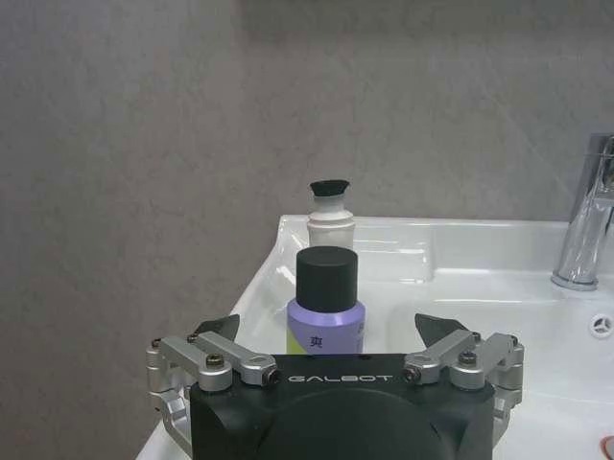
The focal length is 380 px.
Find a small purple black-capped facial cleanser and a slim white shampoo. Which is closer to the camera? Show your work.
Small purple black-capped facial cleanser: at (325, 305), depth ≈ 19.7 cm
Slim white shampoo: at (329, 218), depth ≈ 29.5 cm
Compare the depths: 19.7 < 29.5
Closer: small purple black-capped facial cleanser
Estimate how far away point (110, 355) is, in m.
0.666
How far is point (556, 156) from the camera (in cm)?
51.2
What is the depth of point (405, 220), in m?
0.539
